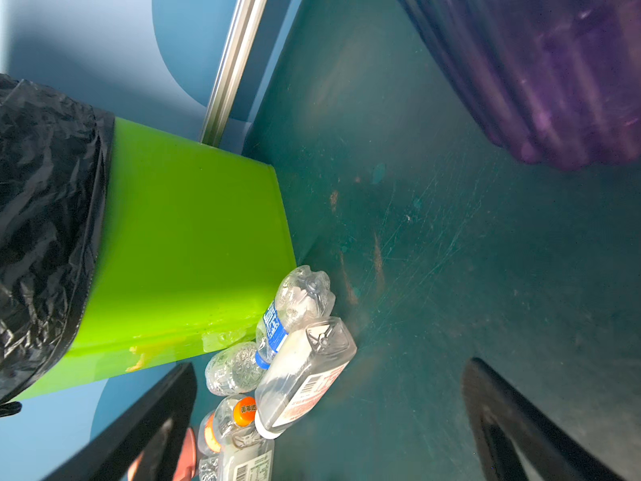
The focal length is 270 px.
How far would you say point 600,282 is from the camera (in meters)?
0.15

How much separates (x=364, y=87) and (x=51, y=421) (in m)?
1.01

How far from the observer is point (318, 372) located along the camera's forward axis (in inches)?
9.98

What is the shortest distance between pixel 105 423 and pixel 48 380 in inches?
26.31

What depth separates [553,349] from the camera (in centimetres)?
16.1

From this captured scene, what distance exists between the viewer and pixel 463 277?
0.658ft

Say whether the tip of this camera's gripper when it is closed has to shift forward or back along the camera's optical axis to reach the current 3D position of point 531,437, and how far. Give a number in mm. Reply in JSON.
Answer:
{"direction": "back", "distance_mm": 32}

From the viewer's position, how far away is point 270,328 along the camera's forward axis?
312 mm

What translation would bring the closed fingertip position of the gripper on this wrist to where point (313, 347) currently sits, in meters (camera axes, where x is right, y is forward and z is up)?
(-0.005, 0.156, -0.047)

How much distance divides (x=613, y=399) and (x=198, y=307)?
1.000 ft

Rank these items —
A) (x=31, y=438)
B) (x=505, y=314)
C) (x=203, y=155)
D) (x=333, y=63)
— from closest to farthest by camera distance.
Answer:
(x=505, y=314) < (x=333, y=63) < (x=203, y=155) < (x=31, y=438)

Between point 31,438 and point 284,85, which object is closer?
point 284,85

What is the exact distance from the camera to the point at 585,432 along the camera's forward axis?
151 millimetres

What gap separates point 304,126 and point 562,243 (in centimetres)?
31.4

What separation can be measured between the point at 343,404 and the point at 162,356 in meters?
0.23

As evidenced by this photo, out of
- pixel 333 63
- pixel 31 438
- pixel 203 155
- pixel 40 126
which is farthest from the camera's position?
pixel 31 438

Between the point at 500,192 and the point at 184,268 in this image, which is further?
the point at 184,268

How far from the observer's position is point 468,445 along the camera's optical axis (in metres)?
0.20

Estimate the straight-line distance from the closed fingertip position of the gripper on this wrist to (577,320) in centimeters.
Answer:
15.3

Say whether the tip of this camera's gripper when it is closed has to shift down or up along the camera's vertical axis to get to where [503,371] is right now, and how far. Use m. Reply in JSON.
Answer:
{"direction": "down", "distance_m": 0.035}

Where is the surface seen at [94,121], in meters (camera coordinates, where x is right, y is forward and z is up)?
(-0.246, 0.285, 0.122)

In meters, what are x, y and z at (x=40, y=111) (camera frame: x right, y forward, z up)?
(-0.269, 0.250, 0.116)

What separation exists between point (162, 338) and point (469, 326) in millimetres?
280

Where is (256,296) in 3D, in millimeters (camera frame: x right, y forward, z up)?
(-75, 324, -60)

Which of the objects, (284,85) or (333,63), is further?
(284,85)

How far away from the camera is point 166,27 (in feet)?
1.21

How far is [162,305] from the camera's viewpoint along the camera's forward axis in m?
0.26
